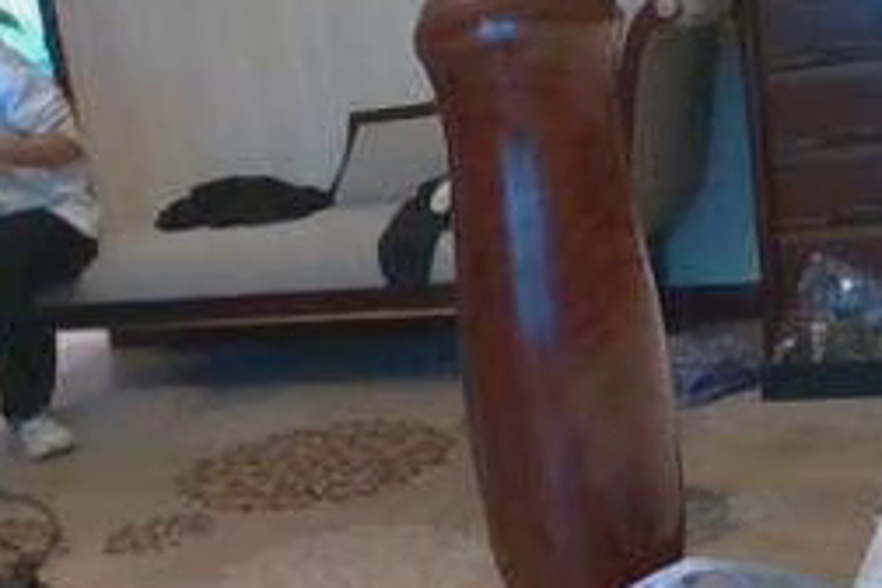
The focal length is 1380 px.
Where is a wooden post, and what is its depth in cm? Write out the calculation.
Location: (568, 390)
Edge pixels: (450, 142), (613, 119)
Apparent span = sqrt((613 - 450)^2 + (142 - 119)^2) = 165 px
Actual span ≈ 7.2 cm
Distance = focal length * actual span / apparent span = 1380 * 7.2 / 165 = 60.2 cm
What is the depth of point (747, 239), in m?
3.622
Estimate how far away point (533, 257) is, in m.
0.600
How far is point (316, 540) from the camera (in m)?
2.439
